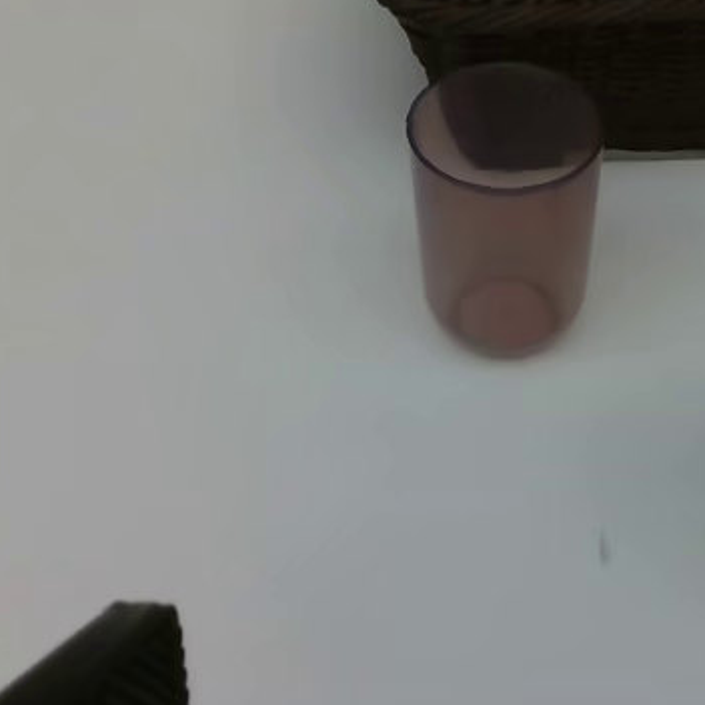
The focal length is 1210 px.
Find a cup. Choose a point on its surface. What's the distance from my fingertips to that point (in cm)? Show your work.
Where the fingertips would meet: at (566, 634), depth ≈ 12.4 cm
Cup: at (505, 205), depth ≈ 40.3 cm
Ahead = object depth - fingertip depth = 40.3 - 12.4 = 27.9 cm
Right of the fingertips ≈ -1.2 cm
Down from the fingertips ≈ -7.4 cm
Distance = √(ahead² + right² + down²) = √(27.9² + (-1.2)² + (-7.4)²) = 28.9 cm
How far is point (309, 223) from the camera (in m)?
0.516
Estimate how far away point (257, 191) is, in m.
0.527
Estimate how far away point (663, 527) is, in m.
0.427
